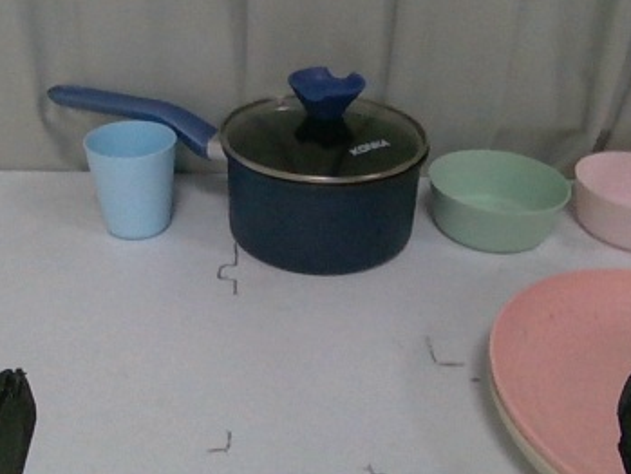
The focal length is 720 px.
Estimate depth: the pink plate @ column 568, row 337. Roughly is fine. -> Depth: 49 cm.
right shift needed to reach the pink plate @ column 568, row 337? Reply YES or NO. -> YES
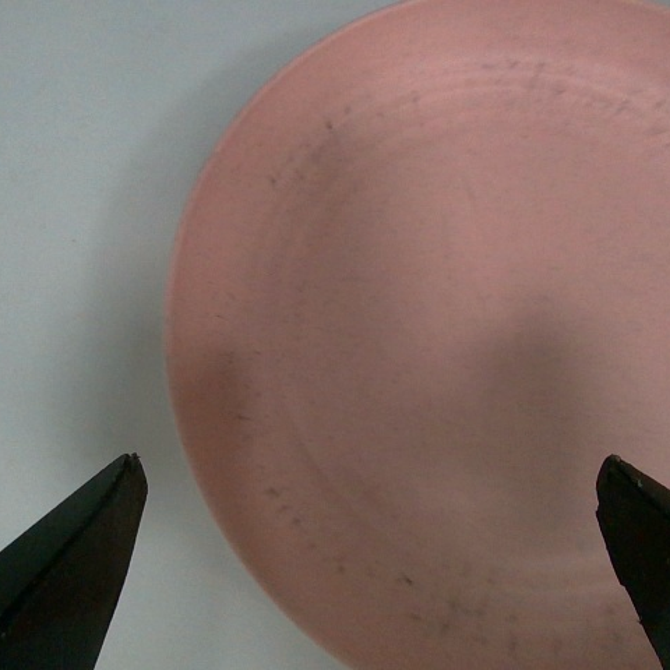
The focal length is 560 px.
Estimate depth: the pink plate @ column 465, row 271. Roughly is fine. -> Depth: 19 cm.
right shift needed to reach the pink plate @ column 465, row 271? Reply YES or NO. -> YES
